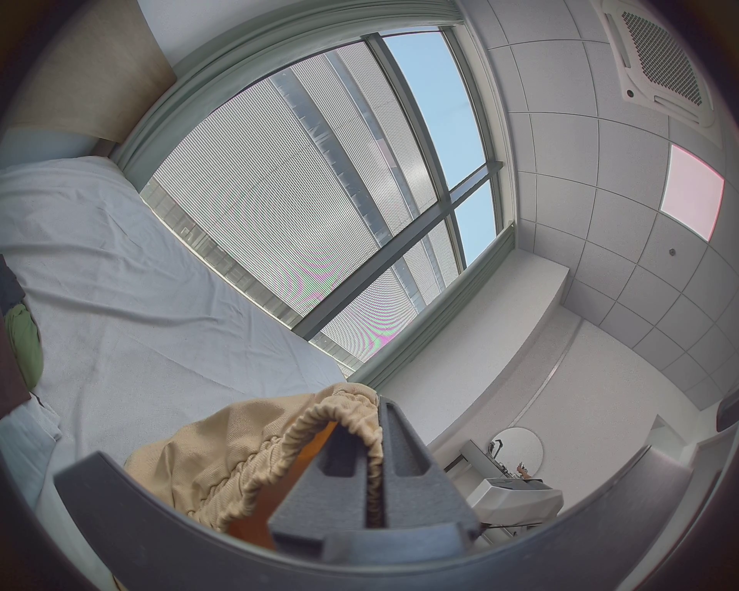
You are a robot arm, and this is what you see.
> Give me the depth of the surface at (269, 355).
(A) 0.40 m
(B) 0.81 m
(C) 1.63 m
(B)
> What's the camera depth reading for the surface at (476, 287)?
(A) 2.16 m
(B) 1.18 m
(A)
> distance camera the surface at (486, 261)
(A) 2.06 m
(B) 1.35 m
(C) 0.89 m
(A)
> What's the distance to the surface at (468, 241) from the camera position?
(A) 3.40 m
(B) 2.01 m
(B)
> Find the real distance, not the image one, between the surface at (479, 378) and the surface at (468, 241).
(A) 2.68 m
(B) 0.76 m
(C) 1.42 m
(C)
